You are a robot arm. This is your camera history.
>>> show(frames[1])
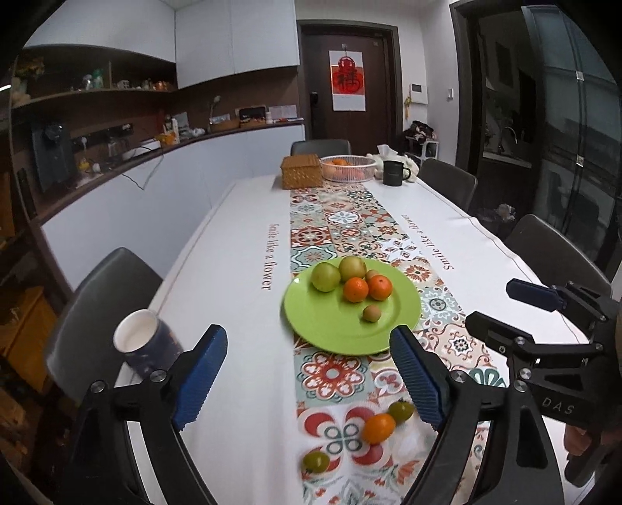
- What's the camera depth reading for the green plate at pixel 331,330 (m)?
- 0.330 m
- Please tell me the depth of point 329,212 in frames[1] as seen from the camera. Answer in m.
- 0.684 m
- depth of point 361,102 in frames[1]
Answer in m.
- 1.907 m
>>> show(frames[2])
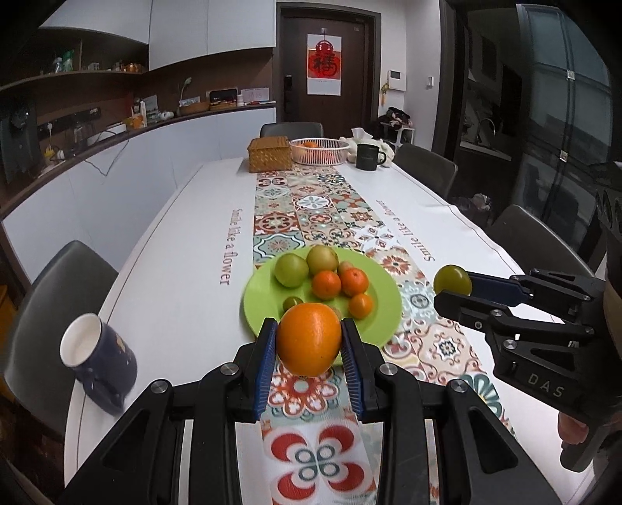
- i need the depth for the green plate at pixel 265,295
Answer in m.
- 0.325 m
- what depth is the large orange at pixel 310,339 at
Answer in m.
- 0.098 m
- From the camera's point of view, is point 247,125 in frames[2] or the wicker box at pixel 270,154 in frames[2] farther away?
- point 247,125 in frames[2]
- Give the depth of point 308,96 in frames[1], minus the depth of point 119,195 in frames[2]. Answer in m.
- 0.878 m
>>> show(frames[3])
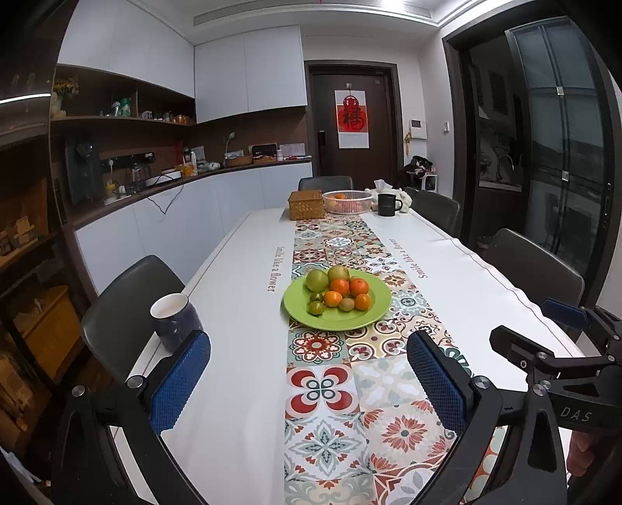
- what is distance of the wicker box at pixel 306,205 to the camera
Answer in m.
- 1.026 m
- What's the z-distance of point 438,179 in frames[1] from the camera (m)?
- 0.836 m
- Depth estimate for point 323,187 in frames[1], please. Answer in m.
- 0.891 m
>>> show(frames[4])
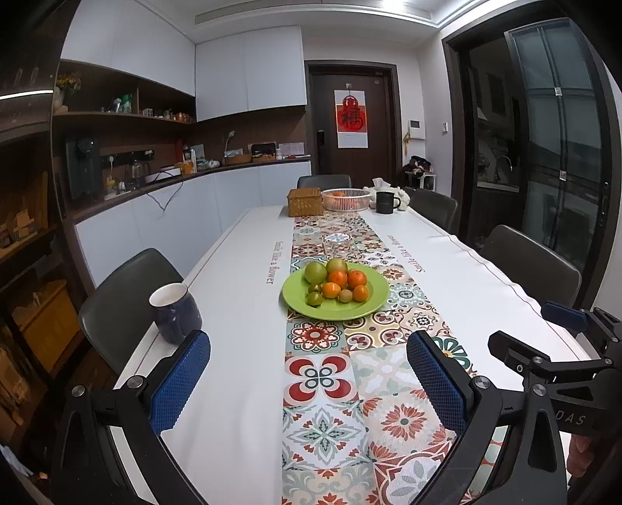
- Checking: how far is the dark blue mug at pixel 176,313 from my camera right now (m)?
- 0.344 m
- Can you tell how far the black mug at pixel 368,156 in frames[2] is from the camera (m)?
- 0.806 m
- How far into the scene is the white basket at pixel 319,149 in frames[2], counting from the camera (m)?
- 0.812 m
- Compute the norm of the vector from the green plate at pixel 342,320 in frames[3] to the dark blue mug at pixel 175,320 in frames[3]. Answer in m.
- 0.288 m
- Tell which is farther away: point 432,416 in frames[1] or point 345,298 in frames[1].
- point 345,298 in frames[1]
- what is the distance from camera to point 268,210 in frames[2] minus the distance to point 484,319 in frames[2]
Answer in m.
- 0.461 m
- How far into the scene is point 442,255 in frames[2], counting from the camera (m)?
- 0.426 m
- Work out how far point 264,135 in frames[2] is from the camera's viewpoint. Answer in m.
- 1.163 m
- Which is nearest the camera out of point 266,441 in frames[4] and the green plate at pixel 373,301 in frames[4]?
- point 266,441 in frames[4]
